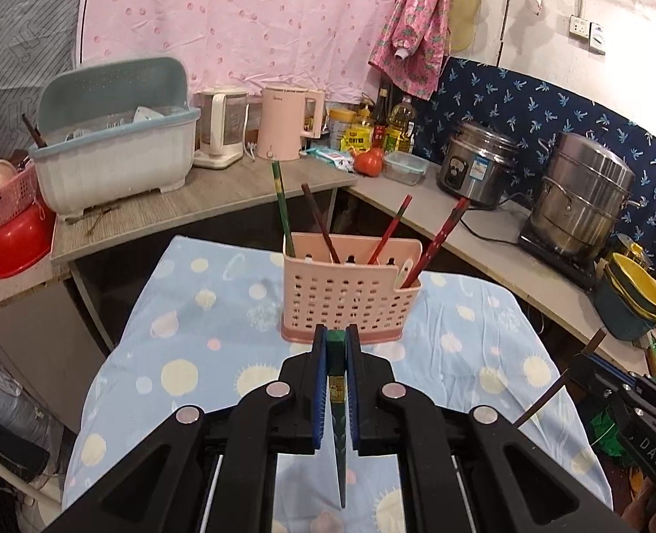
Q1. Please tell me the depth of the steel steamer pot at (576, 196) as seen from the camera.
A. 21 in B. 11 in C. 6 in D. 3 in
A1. A

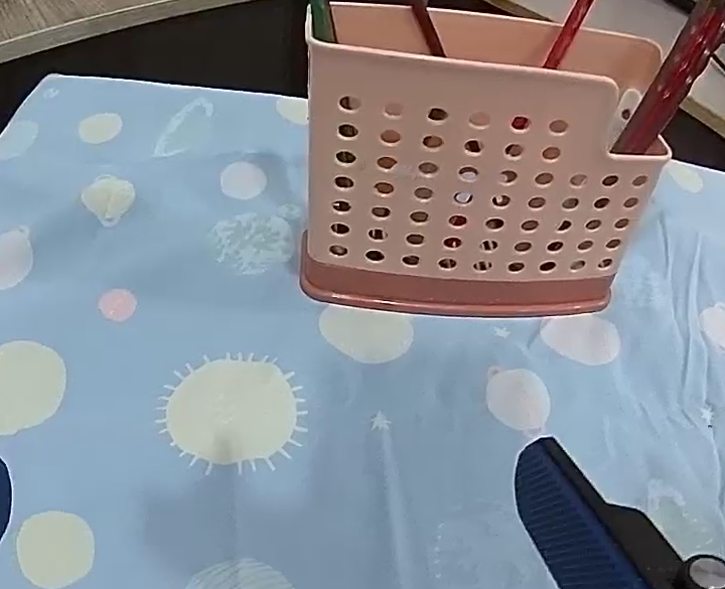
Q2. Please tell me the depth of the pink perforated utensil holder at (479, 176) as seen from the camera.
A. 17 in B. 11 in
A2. B

